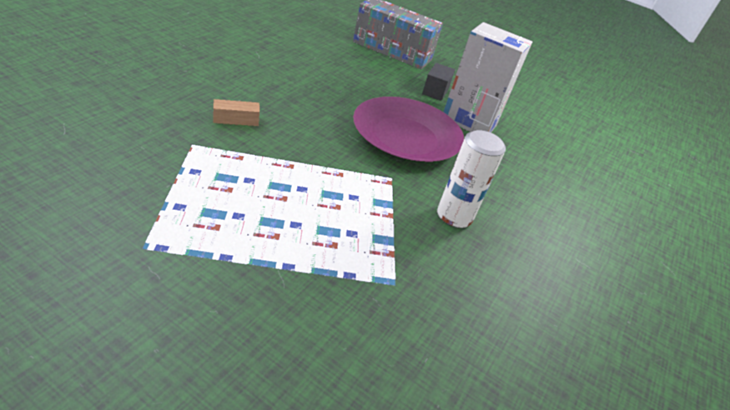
Distance, the box at pixel column 485, row 77 to the block at pixel column 236, row 112, in metres? Answer in JSON.
=> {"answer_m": 0.414}
What is the distance between the camera and the box at pixel column 485, row 77, in metres? Answer in JSON.
=> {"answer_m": 0.869}
Estimate the distance between the camera and the block at pixel column 236, row 112. [metres] Answer in JSON.
=> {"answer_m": 0.796}
